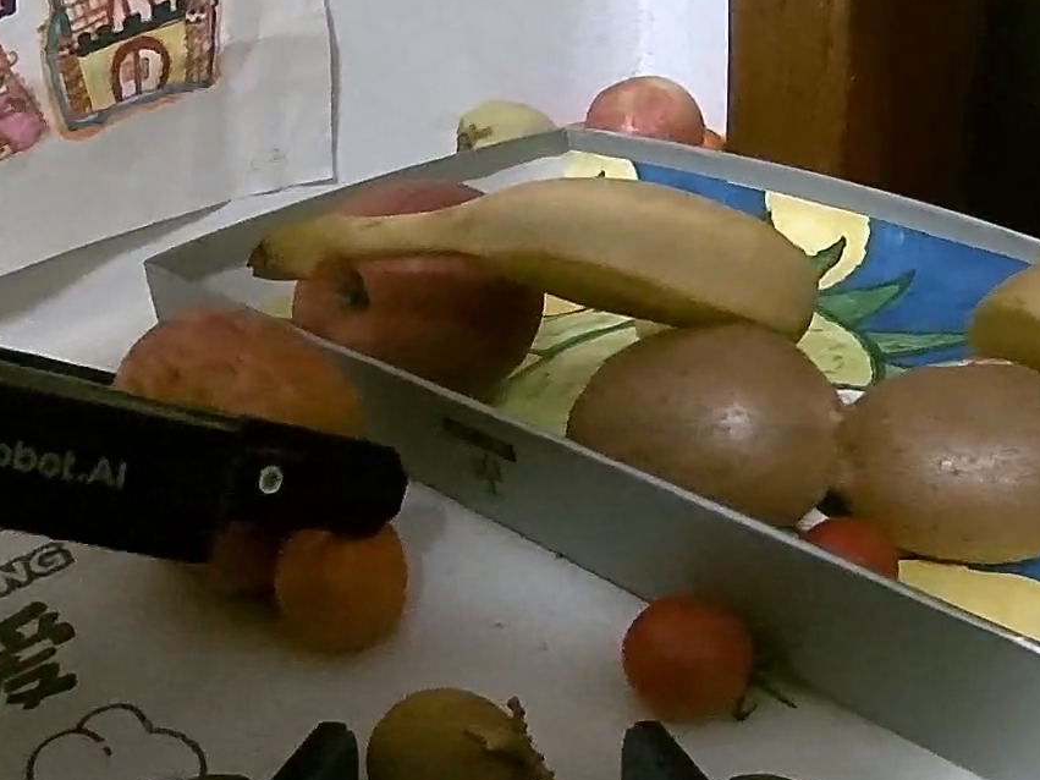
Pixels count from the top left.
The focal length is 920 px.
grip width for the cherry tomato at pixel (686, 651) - 1.0 in
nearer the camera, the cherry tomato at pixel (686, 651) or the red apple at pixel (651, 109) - the cherry tomato
